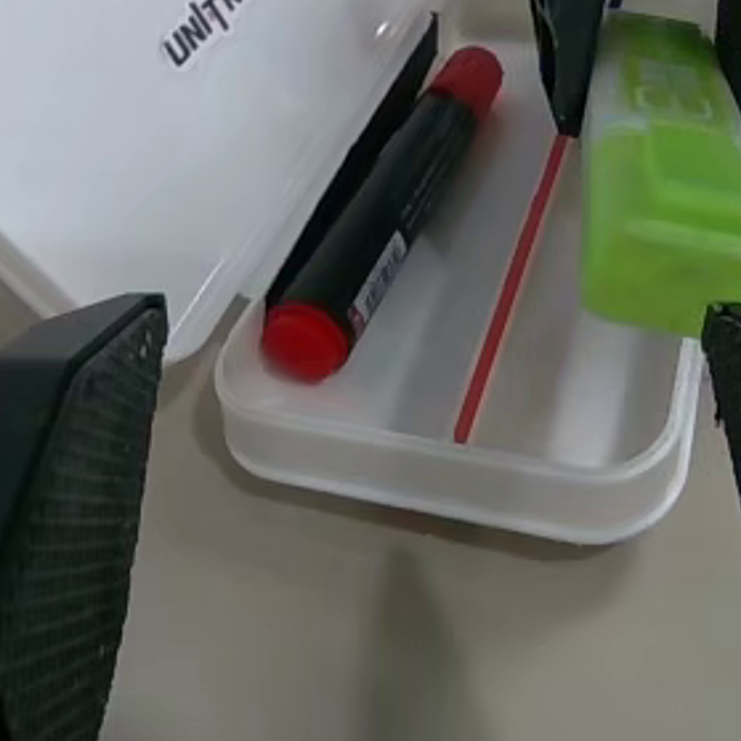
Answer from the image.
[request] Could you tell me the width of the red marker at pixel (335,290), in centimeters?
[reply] around 1.6 cm
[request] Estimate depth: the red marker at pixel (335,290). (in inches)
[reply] around 8.1 in
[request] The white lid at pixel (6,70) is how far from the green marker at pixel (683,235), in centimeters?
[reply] around 12.3 cm
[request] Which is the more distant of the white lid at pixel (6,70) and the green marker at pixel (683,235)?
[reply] the white lid
